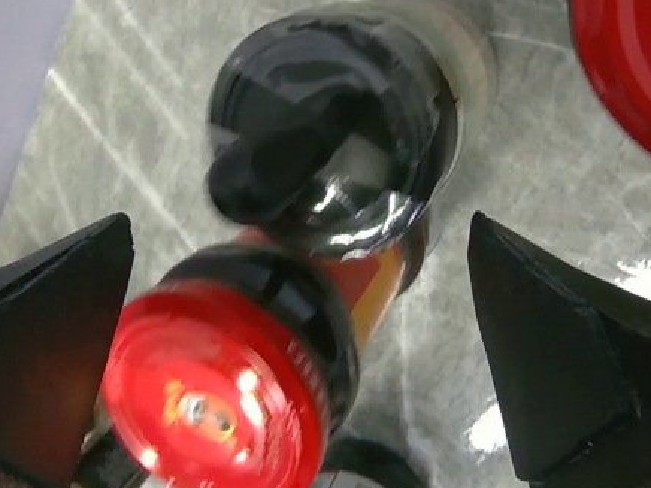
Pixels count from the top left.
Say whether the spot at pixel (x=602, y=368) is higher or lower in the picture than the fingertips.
Lower.

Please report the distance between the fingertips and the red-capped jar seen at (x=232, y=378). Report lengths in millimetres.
38 mm.

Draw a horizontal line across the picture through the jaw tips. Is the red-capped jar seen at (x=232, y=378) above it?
No.

